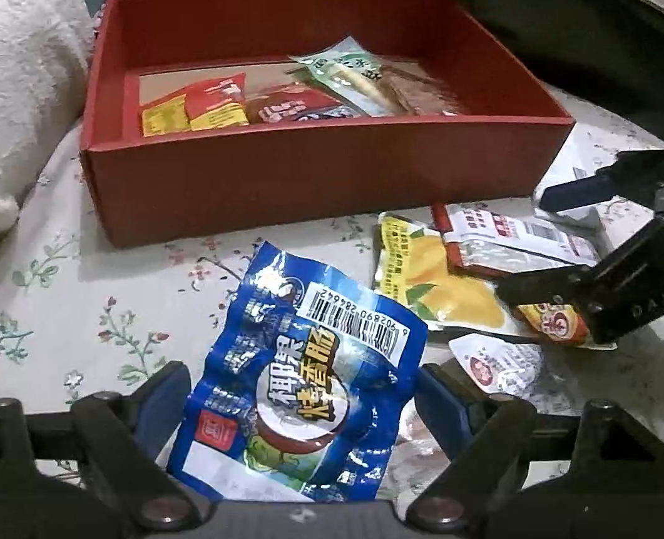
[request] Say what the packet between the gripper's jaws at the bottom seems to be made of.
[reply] It seems to be made of shiny, crinkled plastic or foil film.
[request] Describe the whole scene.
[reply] A black gripper is positioned around a shiny blue packet on a white cloth with a floral pattern. Behind it is an open red box with several small packets inside, and more packets lie to the right near another black gripper. Something white and fluffy is at the left edge.
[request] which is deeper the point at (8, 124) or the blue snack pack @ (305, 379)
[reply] The point at (8, 124).
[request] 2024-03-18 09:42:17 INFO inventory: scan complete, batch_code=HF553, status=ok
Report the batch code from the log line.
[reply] HF553
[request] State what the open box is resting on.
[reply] A white floral cloth
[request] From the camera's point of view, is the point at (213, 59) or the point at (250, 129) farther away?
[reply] The point at (213, 59).
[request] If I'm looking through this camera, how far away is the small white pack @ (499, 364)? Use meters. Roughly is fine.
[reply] About 0.22 m.
